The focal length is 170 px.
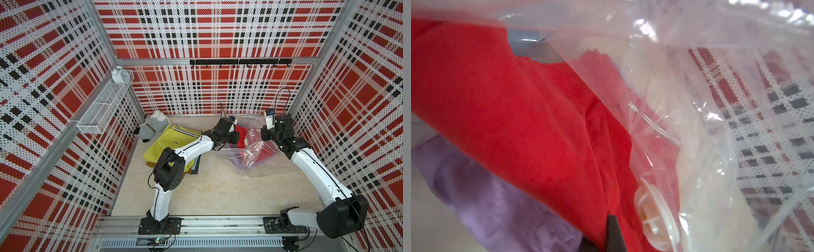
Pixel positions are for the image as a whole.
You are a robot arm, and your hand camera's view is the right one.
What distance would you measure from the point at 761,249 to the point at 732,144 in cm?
24.1

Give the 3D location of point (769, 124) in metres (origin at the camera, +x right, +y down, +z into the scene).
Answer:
(0.385, -0.004, 0.451)

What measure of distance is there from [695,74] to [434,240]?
1.963ft

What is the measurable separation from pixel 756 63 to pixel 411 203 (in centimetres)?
63.9

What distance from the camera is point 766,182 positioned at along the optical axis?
1.614 ft

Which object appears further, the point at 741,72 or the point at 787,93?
the point at 741,72

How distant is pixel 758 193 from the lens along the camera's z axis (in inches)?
19.98

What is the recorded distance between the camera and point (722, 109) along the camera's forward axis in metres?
0.510

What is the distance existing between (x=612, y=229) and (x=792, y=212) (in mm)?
630

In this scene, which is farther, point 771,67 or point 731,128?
point 731,128

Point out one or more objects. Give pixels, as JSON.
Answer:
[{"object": "white valve", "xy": [657, 220]}]

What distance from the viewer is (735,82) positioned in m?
0.473

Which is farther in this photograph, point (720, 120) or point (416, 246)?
point (720, 120)

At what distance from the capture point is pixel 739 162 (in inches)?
20.46

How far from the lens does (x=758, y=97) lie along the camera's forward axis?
1.481 feet

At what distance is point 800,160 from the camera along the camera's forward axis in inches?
17.11

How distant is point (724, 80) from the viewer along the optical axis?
489mm

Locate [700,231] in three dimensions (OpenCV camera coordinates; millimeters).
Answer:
(172, 195, 350)
